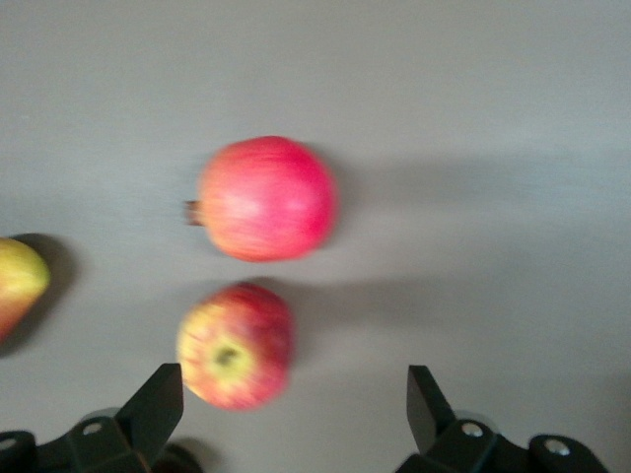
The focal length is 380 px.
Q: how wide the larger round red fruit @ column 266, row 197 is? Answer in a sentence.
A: Measured across, the larger round red fruit @ column 266, row 197 comes to 7.4 cm.
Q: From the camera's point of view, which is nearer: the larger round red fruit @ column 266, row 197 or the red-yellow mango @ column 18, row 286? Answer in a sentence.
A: Looking at the larger round red fruit @ column 266, row 197 and the red-yellow mango @ column 18, row 286, the camera sits closer to the larger round red fruit.
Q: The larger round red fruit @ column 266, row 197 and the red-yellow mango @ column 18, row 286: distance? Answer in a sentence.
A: Measured in 3D, the distance from the larger round red fruit @ column 266, row 197 to the red-yellow mango @ column 18, row 286 is 17.2 cm.
